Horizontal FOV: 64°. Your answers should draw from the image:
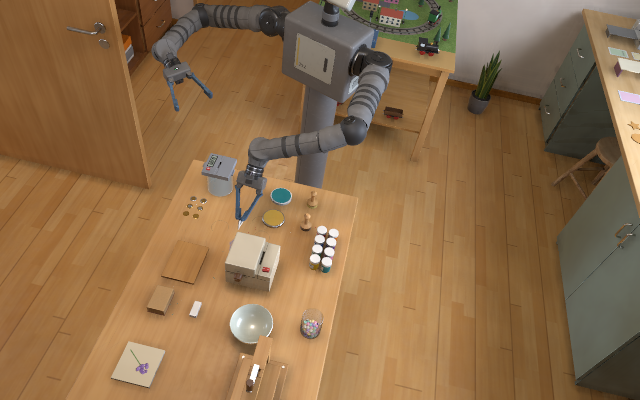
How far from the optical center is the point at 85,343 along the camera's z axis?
236.1 centimetres

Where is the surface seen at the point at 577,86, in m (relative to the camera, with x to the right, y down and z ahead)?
(1.658, -0.731, 3.269)

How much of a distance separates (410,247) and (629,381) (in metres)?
1.227

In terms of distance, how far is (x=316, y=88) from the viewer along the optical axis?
209.8 centimetres

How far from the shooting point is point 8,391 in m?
2.188

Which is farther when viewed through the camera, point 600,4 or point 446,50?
point 600,4

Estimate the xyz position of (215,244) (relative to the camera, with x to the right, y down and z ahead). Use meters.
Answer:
(-0.389, 0.166, 1.890)

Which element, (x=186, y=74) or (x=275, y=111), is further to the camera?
(x=275, y=111)

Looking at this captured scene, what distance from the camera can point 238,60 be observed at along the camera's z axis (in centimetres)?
391.8

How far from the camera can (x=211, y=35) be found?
13.429ft

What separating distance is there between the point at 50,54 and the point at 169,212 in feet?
3.525

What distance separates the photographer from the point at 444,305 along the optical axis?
8.913 feet

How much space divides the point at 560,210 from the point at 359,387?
1.825 metres

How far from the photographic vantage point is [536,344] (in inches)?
103.52

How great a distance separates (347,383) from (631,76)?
2316mm

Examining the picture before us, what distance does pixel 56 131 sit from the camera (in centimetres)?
276.7

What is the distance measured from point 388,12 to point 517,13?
1.104 m

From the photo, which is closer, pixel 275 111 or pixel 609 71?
pixel 609 71

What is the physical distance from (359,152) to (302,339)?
1.919 m

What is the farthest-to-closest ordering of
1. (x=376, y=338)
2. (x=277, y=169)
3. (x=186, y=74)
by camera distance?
(x=277, y=169) → (x=376, y=338) → (x=186, y=74)

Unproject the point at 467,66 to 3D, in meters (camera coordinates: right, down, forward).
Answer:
(1.130, -1.022, 3.887)

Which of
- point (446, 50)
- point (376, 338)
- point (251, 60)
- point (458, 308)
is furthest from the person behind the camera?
point (251, 60)

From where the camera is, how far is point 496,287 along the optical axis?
9.286 ft
